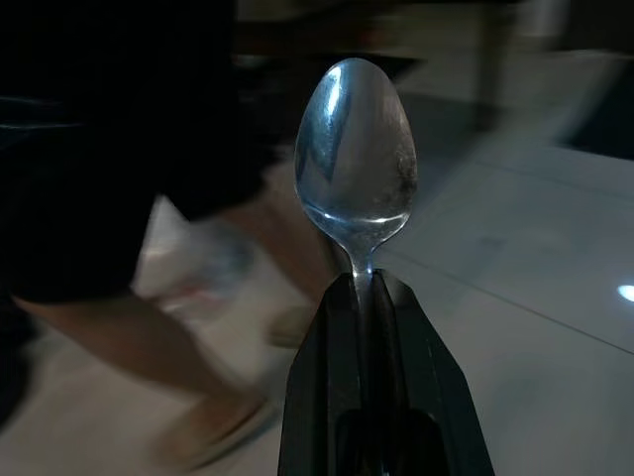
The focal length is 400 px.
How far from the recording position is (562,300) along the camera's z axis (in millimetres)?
910

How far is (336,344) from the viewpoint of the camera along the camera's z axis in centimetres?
7.8

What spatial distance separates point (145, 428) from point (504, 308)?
843 millimetres

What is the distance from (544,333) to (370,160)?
92.0cm

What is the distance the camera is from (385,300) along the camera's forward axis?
0.087m

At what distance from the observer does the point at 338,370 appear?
7.2cm

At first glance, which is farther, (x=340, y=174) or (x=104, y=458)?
(x=104, y=458)

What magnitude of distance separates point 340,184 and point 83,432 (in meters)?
1.037

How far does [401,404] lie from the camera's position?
6.7 cm

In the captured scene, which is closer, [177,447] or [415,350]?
[415,350]

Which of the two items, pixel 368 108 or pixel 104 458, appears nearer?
pixel 368 108

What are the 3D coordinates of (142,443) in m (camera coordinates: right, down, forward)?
(-0.370, 0.454, 0.855)

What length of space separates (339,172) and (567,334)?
3.085 feet

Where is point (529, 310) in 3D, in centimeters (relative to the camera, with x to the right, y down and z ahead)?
(48.1, 18.1, 90.5)

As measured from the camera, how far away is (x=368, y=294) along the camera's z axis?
0.092 m

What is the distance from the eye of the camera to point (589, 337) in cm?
85.0

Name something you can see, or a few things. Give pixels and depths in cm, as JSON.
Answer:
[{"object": "spoon bowl", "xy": [357, 149], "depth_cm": 12.0}]

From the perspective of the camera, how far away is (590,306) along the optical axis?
35.10 inches
